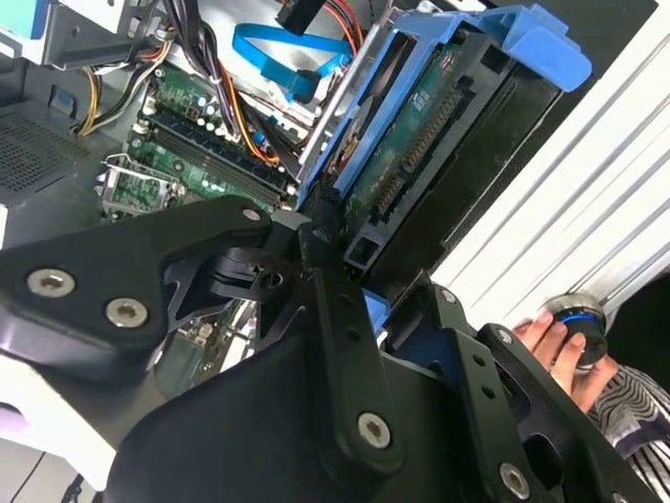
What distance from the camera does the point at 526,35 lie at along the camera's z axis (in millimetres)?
93

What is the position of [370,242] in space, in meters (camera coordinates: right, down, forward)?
(0.011, -0.002, 0.127)

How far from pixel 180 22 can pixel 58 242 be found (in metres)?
0.250

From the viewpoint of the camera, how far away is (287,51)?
35.9 centimetres

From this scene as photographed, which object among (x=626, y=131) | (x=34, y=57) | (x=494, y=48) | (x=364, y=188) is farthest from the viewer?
(x=626, y=131)

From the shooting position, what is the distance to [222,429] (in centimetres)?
6.3

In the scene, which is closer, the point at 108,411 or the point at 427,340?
the point at 108,411

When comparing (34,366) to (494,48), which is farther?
(494,48)

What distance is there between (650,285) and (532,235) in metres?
0.180

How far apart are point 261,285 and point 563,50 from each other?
0.307ft

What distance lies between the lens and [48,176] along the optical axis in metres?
0.317

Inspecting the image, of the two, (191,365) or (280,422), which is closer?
(280,422)

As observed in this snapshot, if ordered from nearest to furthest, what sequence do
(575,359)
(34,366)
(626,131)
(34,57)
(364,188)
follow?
(34,366) < (364,188) < (34,57) < (626,131) < (575,359)

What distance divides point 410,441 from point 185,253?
0.193 ft

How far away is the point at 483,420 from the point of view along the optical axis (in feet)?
0.258

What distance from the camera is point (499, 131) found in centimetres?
10.6

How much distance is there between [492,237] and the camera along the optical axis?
0.431m

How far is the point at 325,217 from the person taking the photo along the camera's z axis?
14.2 cm

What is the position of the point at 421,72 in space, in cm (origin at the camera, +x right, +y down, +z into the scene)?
(2.8, -5.6, 13.1)

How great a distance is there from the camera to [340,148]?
195mm

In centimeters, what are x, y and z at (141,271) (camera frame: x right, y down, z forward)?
(-3.6, 0.4, 7.8)

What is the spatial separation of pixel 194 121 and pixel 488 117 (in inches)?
12.84

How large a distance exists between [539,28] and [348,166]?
82 millimetres
